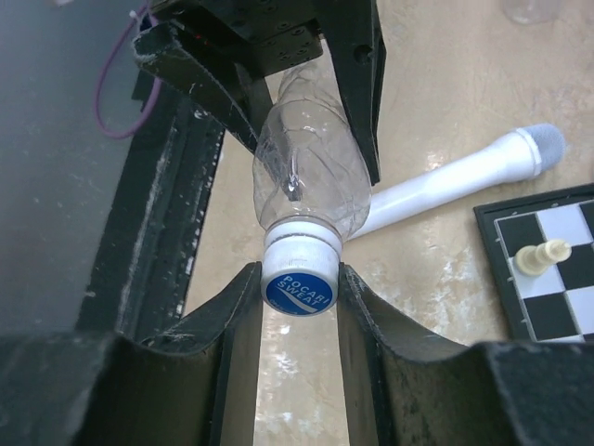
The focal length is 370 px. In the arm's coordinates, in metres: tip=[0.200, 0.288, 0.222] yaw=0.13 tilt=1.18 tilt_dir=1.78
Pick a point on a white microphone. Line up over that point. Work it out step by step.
White microphone: pixel (529, 150)
Where the gripper would land: (300, 272)
Offset right in the image ≈ 0.168 m
Offset up in the image ≈ 0.127 m
Image right, in the arm's axes = (cos(yaw), sin(yaw)) = (cos(0.13), sin(0.13)) = (0.992, 0.130)
Image up, in the arm's axes = (-sin(yaw), cos(yaw)) = (-0.130, 0.992)
Move = offset right · image right + offset up · image up = 0.168 · (0.992, 0.130) + 0.127 · (-0.130, 0.992) = (0.150, 0.148) m
New position = tip + move = (0.200, 0.288) + (0.150, 0.148) = (0.350, 0.436) m
Length of the move = √(0.150² + 0.148²) = 0.211 m
Already lined up (within 0.02 m)? 0.211 ≥ 0.02, so no
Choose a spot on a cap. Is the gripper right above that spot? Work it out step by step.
Cap: pixel (302, 250)
Where the gripper would land: (300, 272)
Offset right in the image ≈ 0.003 m
Offset up in the image ≈ 0.004 m
Image right, in the arm's axes = (cos(yaw), sin(yaw)) = (cos(0.13), sin(0.13)) = (0.992, 0.130)
Image up, in the arm's axes = (-sin(yaw), cos(yaw)) = (-0.130, 0.992)
Move = offset right · image right + offset up · image up = 0.003 · (0.992, 0.130) + 0.004 · (-0.130, 0.992) = (0.002, 0.004) m
New position = tip + move = (0.200, 0.288) + (0.002, 0.004) = (0.202, 0.292) m
Length of the move = √(0.002² + 0.004²) = 0.004 m
Lined up (within 0.02 m)? 0.004 < 0.02, so yes
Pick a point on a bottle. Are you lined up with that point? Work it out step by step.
Bottle: pixel (312, 186)
Where the gripper would land: (300, 272)
Offset right in the image ≈ 0.006 m
Offset up in the image ≈ 0.035 m
Image right, in the arm's axes = (cos(yaw), sin(yaw)) = (cos(0.13), sin(0.13)) = (0.992, 0.130)
Image up, in the arm's axes = (-sin(yaw), cos(yaw)) = (-0.130, 0.992)
Move = offset right · image right + offset up · image up = 0.006 · (0.992, 0.130) + 0.035 · (-0.130, 0.992) = (0.001, 0.036) m
New position = tip + move = (0.200, 0.288) + (0.001, 0.036) = (0.201, 0.324) m
Length of the move = √(0.001² + 0.036²) = 0.036 m
Lined up (within 0.02 m)? 0.036 ≥ 0.02, so no
